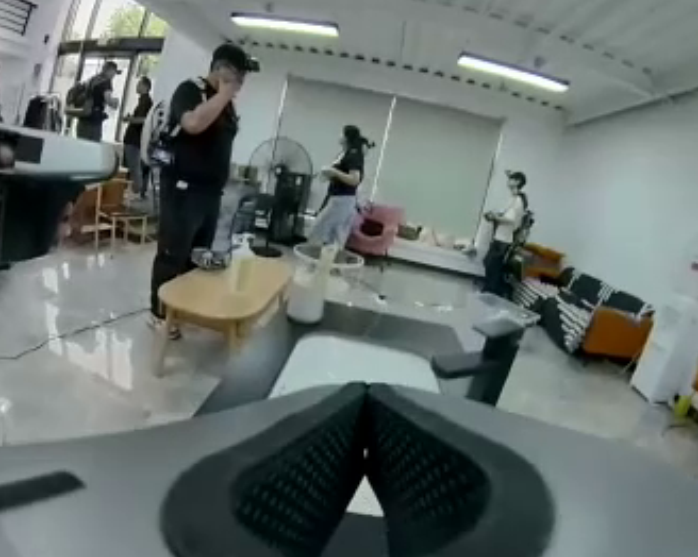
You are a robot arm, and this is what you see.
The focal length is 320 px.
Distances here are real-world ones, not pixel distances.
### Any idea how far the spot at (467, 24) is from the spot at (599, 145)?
2.39 meters

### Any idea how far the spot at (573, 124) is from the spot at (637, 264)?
2.44 meters

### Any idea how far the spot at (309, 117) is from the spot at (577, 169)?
4.02 meters

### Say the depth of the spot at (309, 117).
4.57 meters

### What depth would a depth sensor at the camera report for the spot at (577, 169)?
3.58 meters

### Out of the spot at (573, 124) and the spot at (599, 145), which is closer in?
The spot at (599, 145)

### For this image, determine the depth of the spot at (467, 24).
2.21 meters

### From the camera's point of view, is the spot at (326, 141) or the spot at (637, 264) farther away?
The spot at (326, 141)

